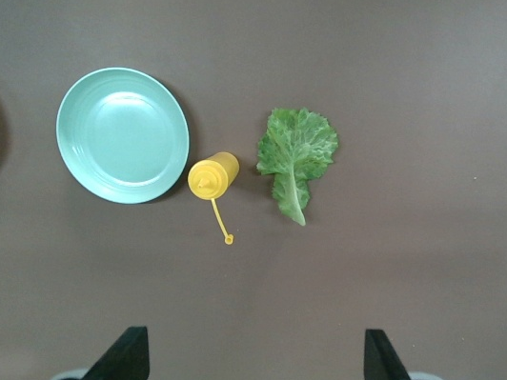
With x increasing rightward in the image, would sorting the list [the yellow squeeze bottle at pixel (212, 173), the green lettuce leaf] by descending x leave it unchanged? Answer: No
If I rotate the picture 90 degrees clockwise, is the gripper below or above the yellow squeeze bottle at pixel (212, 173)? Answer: Below
